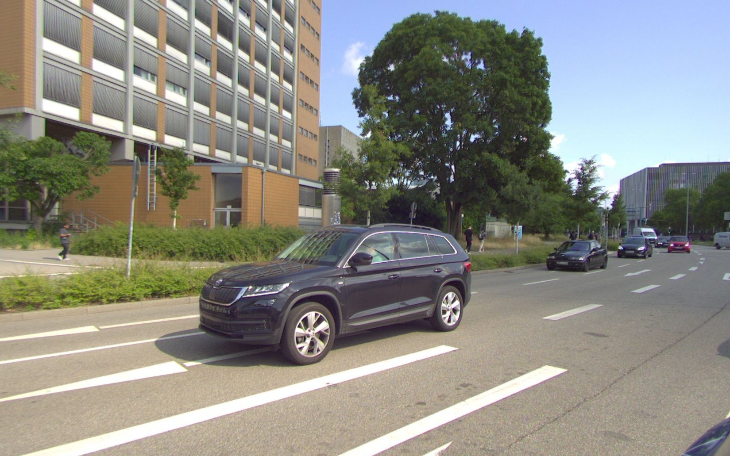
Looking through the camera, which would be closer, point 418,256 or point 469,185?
point 418,256

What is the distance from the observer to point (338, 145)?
1420 cm

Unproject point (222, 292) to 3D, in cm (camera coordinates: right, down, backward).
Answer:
(-164, 71, -496)

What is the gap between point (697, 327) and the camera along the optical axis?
7485 millimetres

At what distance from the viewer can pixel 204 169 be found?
26659mm

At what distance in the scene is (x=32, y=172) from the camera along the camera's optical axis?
23472mm

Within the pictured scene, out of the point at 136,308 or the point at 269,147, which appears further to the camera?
the point at 269,147

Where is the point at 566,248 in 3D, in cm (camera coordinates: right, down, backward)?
(941, 95, -2100)

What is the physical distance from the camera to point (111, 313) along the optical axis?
805 centimetres

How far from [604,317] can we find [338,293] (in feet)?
18.3

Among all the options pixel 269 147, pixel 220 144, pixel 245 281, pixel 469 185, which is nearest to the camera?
pixel 245 281

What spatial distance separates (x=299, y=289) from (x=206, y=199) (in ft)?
77.3

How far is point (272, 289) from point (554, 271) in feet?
55.9

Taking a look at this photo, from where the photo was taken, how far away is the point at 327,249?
7317 millimetres

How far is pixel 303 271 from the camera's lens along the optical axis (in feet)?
17.3

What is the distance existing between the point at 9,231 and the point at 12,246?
566cm

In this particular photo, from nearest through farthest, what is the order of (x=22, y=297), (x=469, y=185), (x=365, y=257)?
1. (x=365, y=257)
2. (x=22, y=297)
3. (x=469, y=185)

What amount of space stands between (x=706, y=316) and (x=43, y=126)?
3361cm

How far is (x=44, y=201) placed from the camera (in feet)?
80.2

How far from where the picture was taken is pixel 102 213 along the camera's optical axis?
1103 inches

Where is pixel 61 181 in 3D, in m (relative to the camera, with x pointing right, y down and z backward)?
(-16.11, -2.38, -22.60)

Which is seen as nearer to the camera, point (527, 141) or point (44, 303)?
point (44, 303)

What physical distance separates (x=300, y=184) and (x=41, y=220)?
56.5 feet
